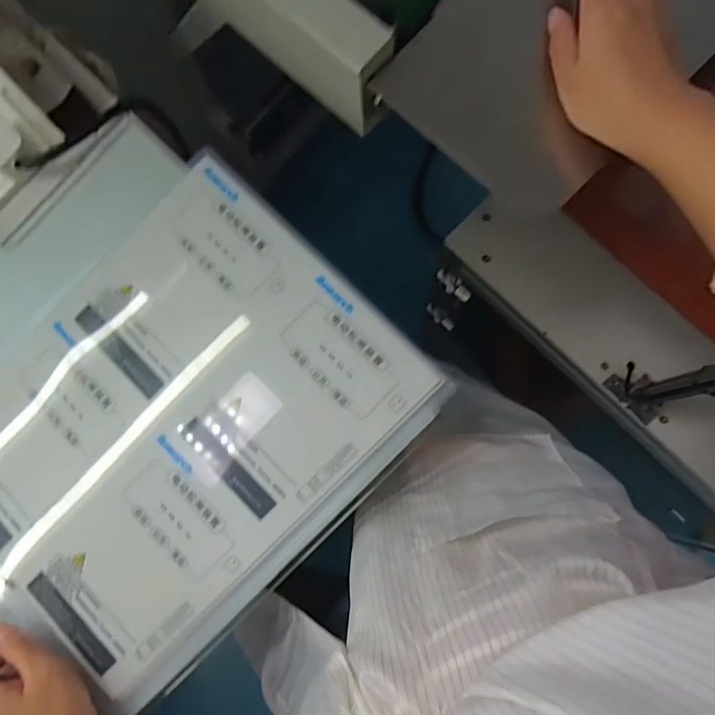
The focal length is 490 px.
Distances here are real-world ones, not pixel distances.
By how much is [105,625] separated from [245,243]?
33.1 centimetres

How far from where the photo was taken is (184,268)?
413mm

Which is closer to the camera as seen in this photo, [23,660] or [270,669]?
[23,660]

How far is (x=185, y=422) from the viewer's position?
38.5 centimetres

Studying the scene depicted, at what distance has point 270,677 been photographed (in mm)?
469

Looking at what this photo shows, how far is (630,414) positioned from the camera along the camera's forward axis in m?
0.677

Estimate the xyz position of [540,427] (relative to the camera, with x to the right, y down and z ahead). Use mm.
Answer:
(183, 75, 504)

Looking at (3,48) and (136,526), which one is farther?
(3,48)

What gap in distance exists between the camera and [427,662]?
26.1 centimetres

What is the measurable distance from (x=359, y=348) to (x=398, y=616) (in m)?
0.198

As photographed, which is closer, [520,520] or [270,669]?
[520,520]

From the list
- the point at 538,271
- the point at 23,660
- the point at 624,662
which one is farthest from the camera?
the point at 538,271

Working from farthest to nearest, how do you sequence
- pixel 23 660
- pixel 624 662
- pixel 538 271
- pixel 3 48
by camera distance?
1. pixel 538 271
2. pixel 3 48
3. pixel 23 660
4. pixel 624 662

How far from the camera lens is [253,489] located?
37.2 centimetres

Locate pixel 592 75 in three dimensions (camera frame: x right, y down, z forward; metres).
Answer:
(0.158, -0.186, 0.383)

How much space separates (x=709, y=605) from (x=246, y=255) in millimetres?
368

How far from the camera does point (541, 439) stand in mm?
468

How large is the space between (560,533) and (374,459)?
13.8 cm

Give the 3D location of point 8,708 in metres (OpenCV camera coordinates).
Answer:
(-0.250, 0.251, 0.301)

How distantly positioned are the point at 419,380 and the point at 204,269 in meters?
0.197

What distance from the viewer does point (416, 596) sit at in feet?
0.996

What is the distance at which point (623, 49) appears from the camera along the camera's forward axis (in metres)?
0.371

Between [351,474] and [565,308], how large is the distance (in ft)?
1.518
